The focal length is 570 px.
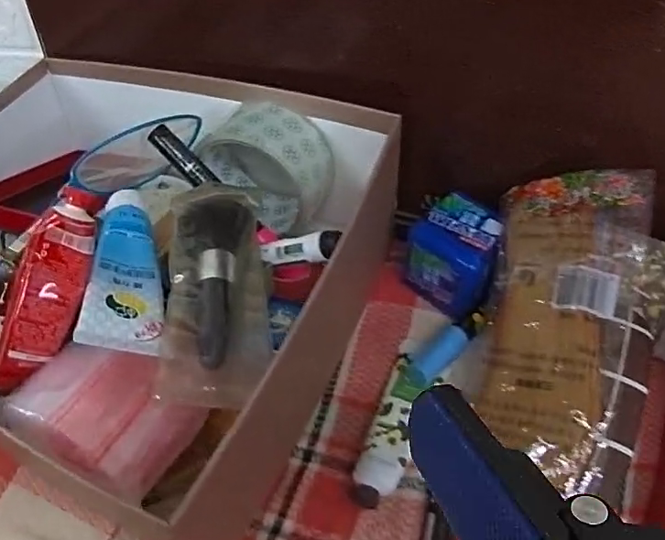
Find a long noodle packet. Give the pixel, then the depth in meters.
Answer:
(553, 332), 0.303 meters

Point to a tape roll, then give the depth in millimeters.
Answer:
(269, 148), 334 millimeters

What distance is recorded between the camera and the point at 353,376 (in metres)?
0.353

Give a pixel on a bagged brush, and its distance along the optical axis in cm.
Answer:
(214, 277), 27.8 cm

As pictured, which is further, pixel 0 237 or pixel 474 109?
pixel 0 237

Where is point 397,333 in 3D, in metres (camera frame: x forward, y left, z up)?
(0.371, -0.044, -0.042)

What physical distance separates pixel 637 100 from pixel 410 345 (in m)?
0.210

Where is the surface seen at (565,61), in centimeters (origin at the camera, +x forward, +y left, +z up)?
(29.4, -14.2, 11.3)

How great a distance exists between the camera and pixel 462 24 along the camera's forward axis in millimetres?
298

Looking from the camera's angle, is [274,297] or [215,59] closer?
[274,297]

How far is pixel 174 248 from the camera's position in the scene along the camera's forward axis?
0.297 m

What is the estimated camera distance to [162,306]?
0.905 ft

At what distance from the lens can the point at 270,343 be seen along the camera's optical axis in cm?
27.2

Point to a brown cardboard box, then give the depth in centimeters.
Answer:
(251, 469), 24.4 centimeters

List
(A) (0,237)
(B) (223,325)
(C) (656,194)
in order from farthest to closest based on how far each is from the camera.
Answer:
(A) (0,237) → (C) (656,194) → (B) (223,325)

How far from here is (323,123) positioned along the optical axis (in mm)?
355

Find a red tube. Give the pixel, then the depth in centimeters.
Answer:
(40, 296), 25.2 centimeters

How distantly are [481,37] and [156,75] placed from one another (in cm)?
22.9

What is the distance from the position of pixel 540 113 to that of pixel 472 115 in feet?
0.147

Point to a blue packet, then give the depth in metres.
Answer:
(453,249), 0.347 metres

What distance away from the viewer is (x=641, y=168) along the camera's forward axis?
0.324m

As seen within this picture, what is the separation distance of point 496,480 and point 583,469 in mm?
225

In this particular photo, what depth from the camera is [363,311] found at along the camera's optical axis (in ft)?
1.248
